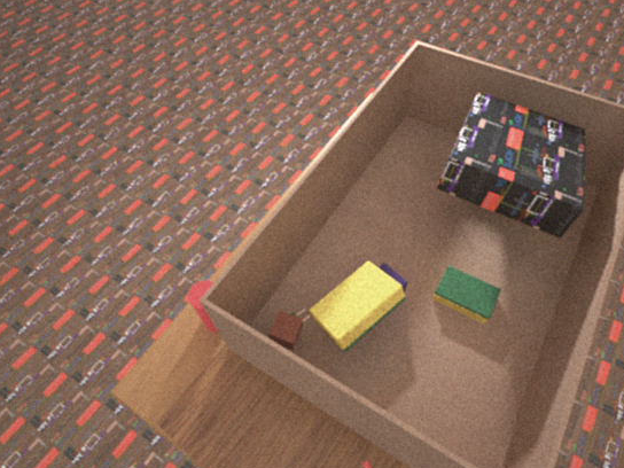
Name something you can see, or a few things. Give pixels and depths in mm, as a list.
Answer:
- box (519, 165): 598 mm
- sponge (357, 305): 579 mm
- block (286, 329): 610 mm

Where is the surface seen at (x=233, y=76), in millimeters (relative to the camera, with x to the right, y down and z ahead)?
(-402, -808, 2230)

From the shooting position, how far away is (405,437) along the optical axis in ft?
1.473

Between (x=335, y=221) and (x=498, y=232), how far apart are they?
0.927 feet

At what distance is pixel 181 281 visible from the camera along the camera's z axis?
1.578 metres

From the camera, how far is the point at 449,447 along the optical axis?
56.3 cm

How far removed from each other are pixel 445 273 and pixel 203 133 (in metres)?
1.592

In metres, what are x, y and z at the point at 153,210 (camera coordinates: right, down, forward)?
(-0.642, -0.095, 1.767)

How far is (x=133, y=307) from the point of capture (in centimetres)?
152.8

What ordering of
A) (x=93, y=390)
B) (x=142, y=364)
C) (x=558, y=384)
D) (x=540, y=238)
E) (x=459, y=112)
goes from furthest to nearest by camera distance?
(x=93, y=390) > (x=459, y=112) > (x=540, y=238) > (x=142, y=364) > (x=558, y=384)

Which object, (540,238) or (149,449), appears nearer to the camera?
(540,238)

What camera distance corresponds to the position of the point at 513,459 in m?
0.507

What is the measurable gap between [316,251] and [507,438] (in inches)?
15.28

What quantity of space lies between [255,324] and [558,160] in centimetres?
51.2

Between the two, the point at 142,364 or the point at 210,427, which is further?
the point at 142,364

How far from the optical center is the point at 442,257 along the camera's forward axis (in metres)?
0.722

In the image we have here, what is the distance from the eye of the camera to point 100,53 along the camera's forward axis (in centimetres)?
239.2

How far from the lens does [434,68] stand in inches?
31.38
